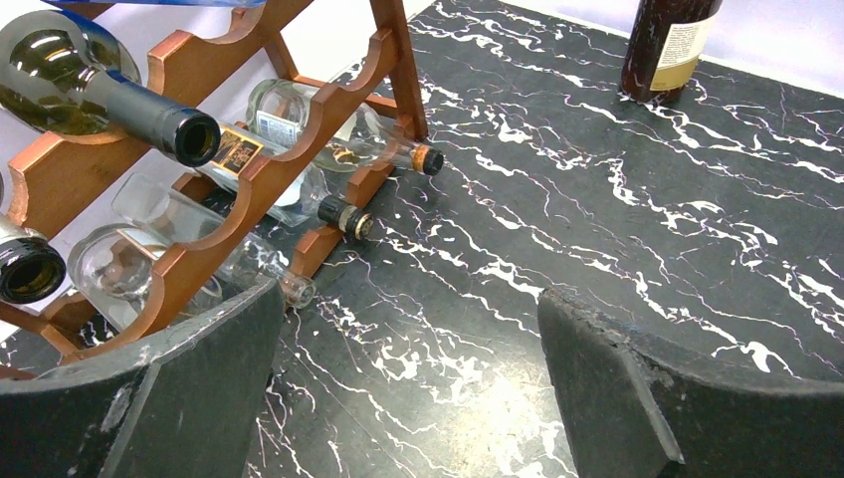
Compared with the fingertips, the wine rack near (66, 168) sits off to the side by 7.3 inches left.
The distance from the camera to the wine rack comes out to 9.0 inches.
